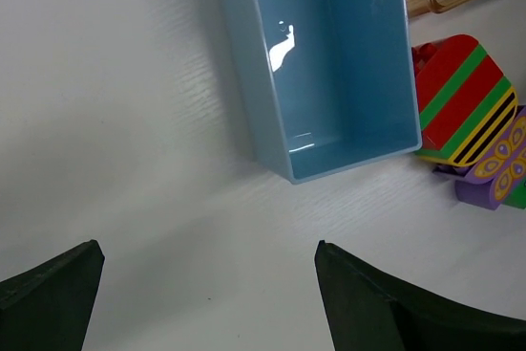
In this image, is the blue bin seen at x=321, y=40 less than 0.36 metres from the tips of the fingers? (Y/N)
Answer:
Y
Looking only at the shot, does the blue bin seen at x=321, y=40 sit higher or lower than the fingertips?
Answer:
higher
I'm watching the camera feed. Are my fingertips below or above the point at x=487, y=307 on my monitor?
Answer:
above
